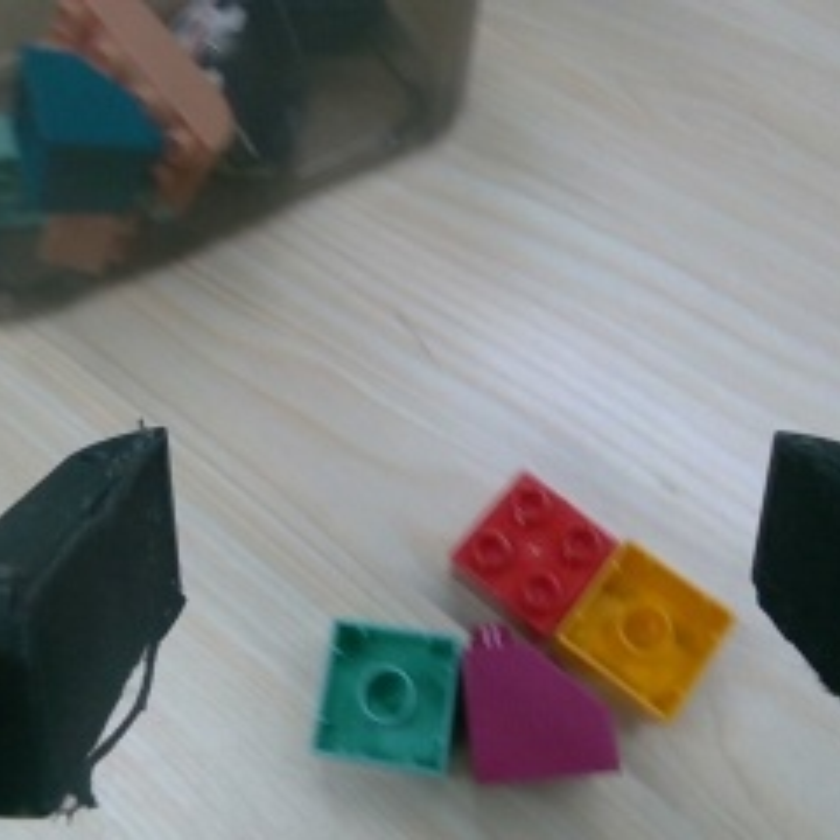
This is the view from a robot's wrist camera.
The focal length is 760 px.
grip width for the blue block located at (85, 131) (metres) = 0.04
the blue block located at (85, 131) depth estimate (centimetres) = 20
